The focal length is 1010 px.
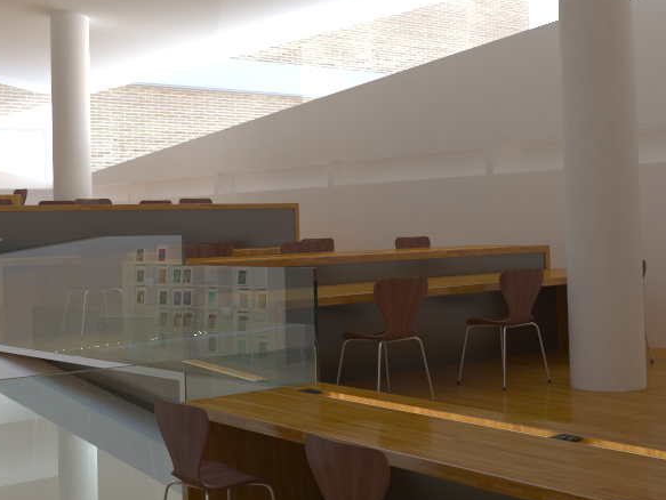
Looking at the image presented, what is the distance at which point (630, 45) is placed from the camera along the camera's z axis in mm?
5781

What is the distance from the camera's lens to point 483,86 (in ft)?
29.1

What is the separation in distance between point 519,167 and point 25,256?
14.0 feet

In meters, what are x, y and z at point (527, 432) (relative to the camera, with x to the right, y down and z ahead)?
(0.70, 0.66, 3.71)

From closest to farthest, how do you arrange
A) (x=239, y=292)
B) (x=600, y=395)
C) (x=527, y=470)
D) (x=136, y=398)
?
(x=527, y=470)
(x=136, y=398)
(x=239, y=292)
(x=600, y=395)

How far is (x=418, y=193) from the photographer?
31.3 ft

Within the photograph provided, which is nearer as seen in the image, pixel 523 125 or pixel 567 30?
pixel 567 30

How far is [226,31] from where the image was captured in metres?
11.6

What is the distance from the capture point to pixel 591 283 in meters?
5.79

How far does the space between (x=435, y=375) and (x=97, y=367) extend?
2.14 metres

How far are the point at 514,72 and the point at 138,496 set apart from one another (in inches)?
215

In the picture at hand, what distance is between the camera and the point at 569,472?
3.04m

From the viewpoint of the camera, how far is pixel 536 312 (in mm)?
7549

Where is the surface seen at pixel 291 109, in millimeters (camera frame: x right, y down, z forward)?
(-450, -1545, 11024)

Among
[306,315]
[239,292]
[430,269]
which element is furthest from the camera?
[430,269]

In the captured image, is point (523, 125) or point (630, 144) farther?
point (523, 125)

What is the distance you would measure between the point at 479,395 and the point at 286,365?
143cm

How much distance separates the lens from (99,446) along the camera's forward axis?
14.0ft

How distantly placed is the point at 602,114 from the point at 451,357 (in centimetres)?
208

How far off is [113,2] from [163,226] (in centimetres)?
320

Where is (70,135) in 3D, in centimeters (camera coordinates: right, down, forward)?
(-294, -128, 1125)

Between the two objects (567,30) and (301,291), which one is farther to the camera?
(567,30)

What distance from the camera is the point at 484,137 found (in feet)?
29.1
